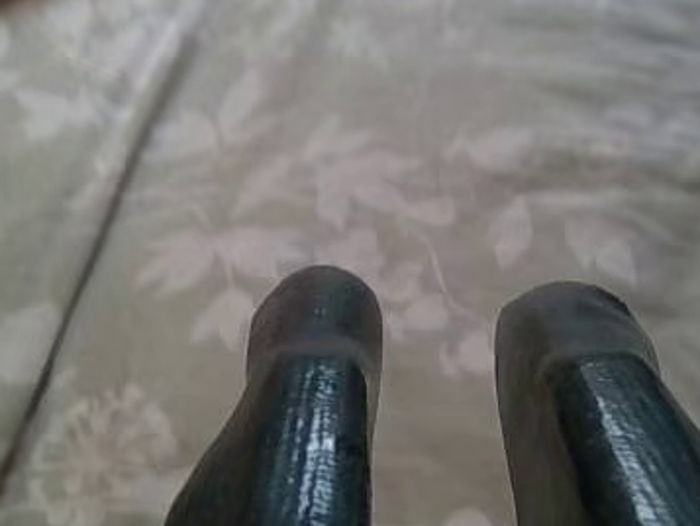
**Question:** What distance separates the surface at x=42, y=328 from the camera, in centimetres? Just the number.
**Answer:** 34.6

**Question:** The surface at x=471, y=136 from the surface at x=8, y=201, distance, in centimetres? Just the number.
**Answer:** 23.1

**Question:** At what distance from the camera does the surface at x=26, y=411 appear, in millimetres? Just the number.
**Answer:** 325

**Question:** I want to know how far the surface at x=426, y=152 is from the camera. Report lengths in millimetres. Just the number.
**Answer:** 401

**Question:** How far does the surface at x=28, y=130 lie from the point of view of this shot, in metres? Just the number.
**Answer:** 0.419

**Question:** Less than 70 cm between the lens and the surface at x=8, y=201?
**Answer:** Yep

